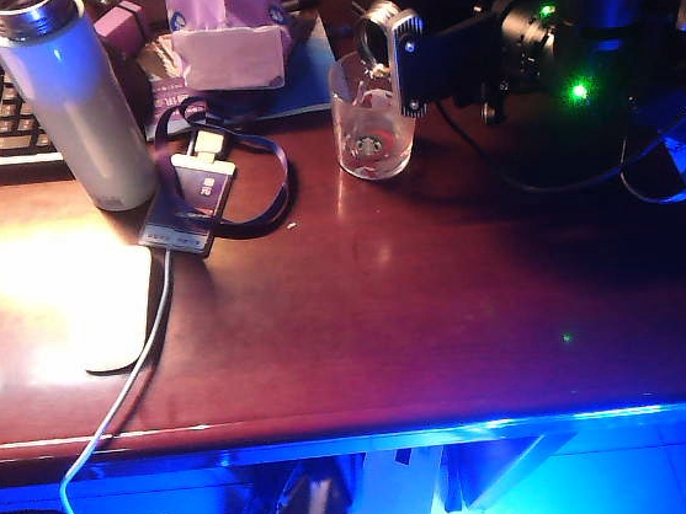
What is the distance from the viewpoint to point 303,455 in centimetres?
43.0

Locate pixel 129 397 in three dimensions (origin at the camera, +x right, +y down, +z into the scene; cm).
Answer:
(-15.9, 10.6, 42.9)

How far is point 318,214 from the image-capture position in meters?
0.52

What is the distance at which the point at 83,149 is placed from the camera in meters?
0.46

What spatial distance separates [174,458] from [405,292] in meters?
0.22

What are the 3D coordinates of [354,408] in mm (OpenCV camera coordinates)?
(8, 114, 418)

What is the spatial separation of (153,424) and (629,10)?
0.42m

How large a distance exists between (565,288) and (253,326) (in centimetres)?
26.3

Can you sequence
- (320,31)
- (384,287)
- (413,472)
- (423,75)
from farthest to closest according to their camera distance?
(413,472)
(320,31)
(384,287)
(423,75)

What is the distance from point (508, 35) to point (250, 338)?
30.1 centimetres

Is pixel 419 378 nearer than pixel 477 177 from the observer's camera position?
Yes

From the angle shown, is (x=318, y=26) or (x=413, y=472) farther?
(x=413, y=472)

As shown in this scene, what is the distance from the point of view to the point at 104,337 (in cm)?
45.0

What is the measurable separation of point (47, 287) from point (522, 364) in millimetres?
395

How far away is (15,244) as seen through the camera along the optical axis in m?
0.51

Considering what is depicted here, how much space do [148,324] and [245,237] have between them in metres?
0.11

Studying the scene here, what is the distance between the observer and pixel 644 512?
3.848ft

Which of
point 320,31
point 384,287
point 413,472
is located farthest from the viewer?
point 413,472

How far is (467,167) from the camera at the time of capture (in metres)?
0.54

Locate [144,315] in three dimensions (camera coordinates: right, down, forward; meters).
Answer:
(-0.158, 0.047, 0.456)

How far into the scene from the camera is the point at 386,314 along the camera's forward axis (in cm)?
45.8

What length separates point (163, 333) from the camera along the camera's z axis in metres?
0.46
